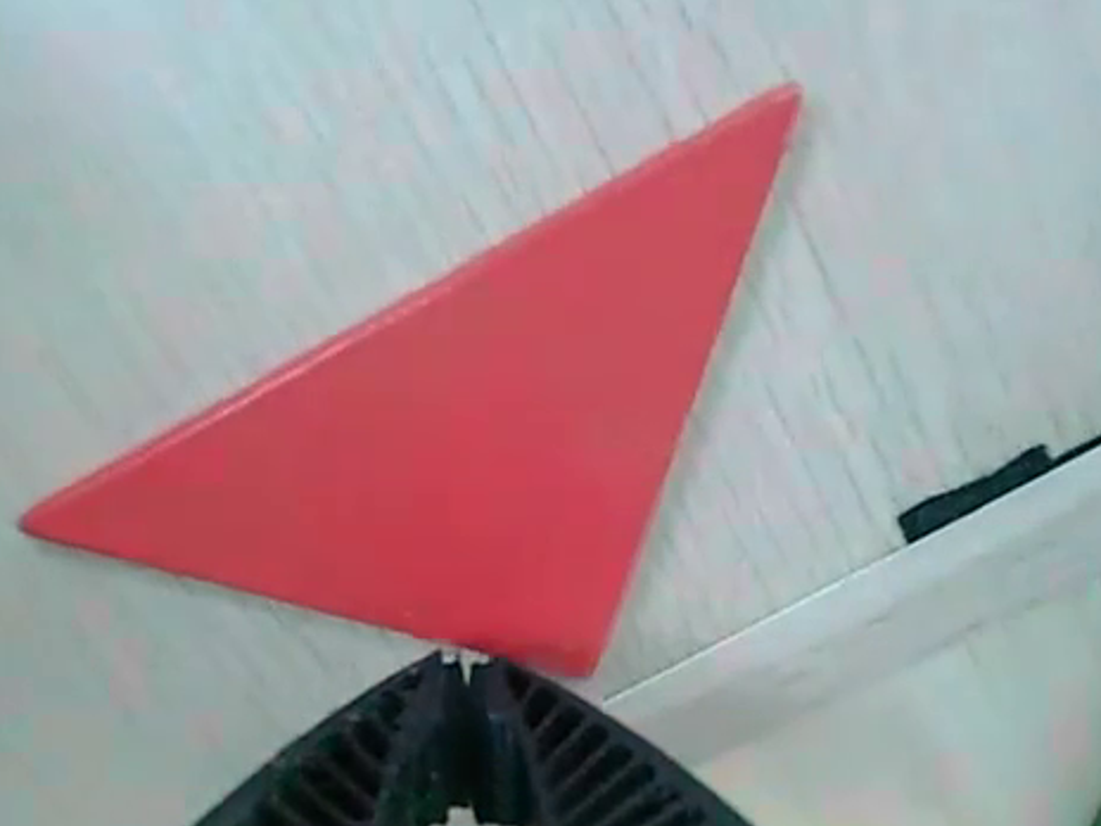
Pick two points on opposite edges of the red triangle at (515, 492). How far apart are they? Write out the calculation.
Actual size: about 4.9 cm
Opposite edges: (405, 298), (604, 649)
Size in the image = sqrt((604 - 405)^2 + (649 - 298)^2) = 403 px
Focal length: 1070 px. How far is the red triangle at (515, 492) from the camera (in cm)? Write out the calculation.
Depth = focal length * actual size / size in the image = 1070 * 4.9 / 403 = 13.0 cm
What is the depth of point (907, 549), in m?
0.133
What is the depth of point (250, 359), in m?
0.124
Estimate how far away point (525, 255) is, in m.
0.119
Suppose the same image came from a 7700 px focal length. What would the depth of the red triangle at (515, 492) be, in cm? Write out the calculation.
Depth = focal length * actual size / size in the image = 7700 * 4.9 / 403 = 93.6 cm
